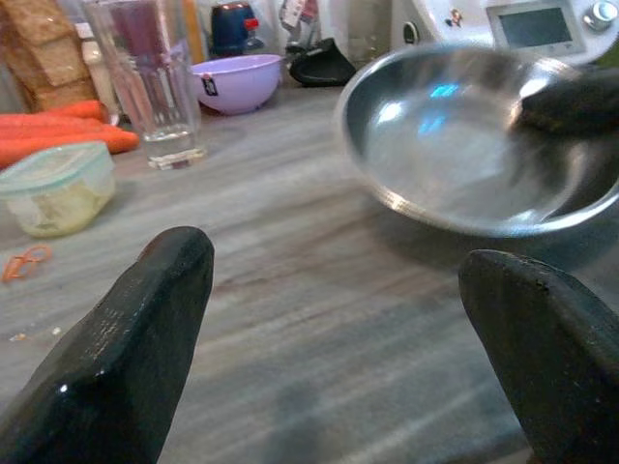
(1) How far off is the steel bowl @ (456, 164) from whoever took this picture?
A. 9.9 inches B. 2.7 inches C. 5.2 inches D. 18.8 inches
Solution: A.
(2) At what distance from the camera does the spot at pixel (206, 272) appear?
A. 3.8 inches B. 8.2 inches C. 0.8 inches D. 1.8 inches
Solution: A.
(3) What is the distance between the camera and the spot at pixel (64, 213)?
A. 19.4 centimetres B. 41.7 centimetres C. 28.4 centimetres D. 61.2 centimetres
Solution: C.
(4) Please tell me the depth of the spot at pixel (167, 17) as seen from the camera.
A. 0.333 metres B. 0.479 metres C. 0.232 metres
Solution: A.
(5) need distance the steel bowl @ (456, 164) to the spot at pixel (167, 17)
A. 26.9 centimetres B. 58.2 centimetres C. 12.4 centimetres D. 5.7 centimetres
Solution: A.
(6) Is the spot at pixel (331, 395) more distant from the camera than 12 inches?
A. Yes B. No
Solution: B.
